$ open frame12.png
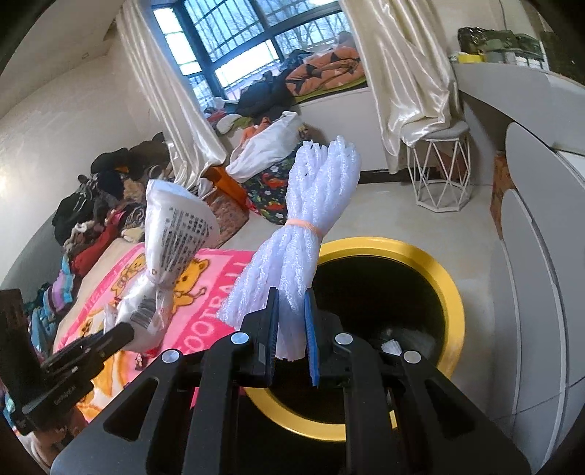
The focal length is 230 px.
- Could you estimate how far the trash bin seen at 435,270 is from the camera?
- 229 mm
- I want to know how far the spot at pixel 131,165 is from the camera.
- 1360 mm
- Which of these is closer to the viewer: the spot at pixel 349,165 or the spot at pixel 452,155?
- the spot at pixel 349,165
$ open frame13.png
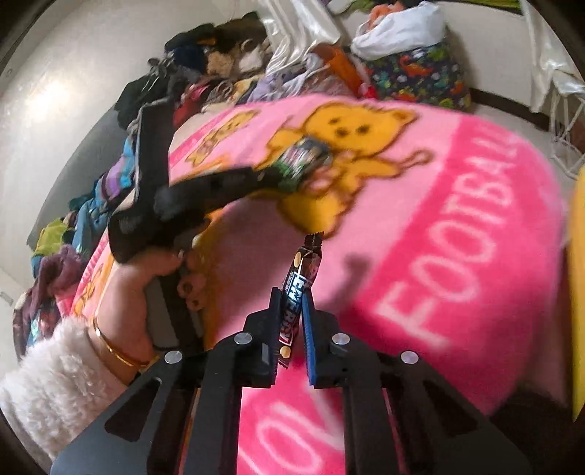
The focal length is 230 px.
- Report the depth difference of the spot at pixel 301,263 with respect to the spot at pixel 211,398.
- 70 mm
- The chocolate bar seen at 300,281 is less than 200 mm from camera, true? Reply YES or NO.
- YES
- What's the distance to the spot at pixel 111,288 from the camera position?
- 120 mm
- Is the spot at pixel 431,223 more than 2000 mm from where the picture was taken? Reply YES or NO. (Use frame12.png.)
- NO
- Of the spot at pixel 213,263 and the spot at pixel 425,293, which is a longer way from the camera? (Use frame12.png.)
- the spot at pixel 213,263
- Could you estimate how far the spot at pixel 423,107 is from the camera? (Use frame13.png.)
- 209 mm
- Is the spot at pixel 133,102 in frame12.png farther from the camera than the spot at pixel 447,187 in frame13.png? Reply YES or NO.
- YES
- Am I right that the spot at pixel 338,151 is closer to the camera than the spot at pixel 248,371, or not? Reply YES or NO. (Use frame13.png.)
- NO
